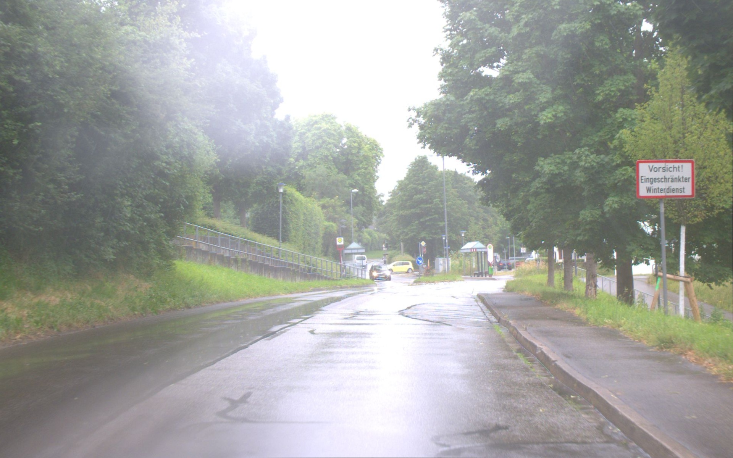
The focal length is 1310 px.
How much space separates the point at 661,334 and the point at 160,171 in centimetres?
1481

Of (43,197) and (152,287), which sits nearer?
(43,197)

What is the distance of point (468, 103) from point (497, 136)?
3.90ft

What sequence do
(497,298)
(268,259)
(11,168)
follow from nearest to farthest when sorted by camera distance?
1. (11,168)
2. (497,298)
3. (268,259)

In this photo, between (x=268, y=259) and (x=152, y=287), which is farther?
(x=268, y=259)

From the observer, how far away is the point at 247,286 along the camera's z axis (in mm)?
39905

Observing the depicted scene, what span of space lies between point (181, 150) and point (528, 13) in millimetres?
8821

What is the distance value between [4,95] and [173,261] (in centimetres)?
1405

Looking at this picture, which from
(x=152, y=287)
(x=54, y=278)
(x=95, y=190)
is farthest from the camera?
(x=152, y=287)

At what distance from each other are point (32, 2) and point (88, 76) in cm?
136

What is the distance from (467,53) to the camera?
3377 centimetres

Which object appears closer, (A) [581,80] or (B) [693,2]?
(B) [693,2]

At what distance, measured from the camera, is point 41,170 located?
2098cm

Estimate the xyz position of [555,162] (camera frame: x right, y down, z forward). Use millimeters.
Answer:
(4271, -1385, 29147)

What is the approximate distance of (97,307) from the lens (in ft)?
74.4

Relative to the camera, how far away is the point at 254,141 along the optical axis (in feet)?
173

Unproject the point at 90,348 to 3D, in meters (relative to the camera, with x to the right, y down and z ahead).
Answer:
(-4.45, 2.01, 21.30)

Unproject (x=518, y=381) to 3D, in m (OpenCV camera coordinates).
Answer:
(1.53, 1.55, 12.92)

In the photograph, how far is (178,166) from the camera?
29119 mm

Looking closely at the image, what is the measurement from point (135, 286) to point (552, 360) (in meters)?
15.8

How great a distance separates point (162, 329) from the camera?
93.0 ft

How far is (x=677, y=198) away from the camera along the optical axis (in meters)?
20.6

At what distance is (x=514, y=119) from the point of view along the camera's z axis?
30.4 metres
